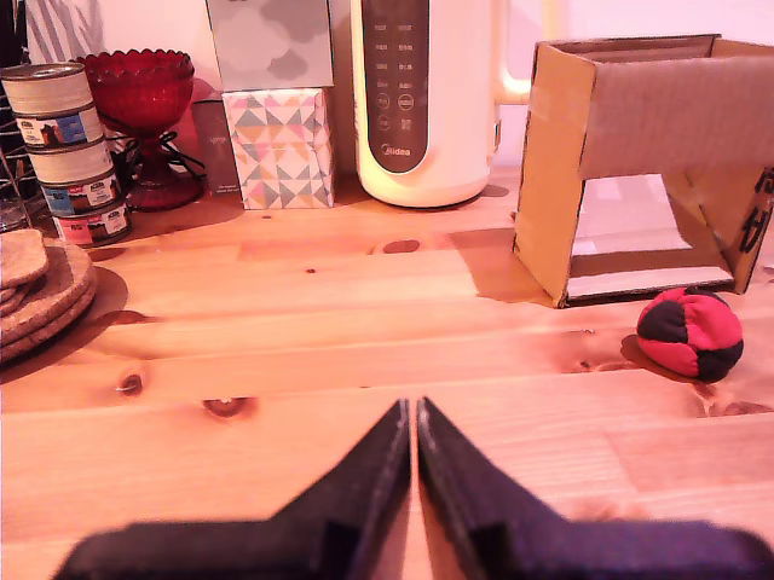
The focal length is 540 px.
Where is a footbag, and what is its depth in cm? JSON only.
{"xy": [691, 334], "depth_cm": 33.7}
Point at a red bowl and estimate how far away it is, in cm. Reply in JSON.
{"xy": [138, 91], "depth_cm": 53.4}
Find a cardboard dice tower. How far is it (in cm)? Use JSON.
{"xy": [660, 115], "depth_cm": 35.5}
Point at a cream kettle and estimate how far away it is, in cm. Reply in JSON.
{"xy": [423, 97], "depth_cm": 51.8}
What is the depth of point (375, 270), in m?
0.47
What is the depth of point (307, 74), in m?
0.57
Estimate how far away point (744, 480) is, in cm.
27.4
